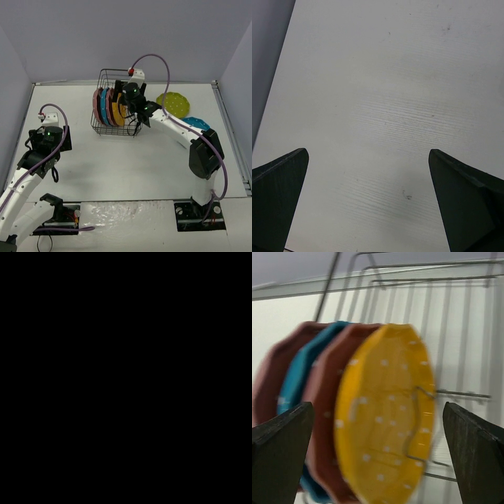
The orange plate at pixel <385, 424> is at a depth of 0.255 m.
The left-right offset of the orange plate at pixel <385, 424> with respect to the end effector is 0.009 m to the right.
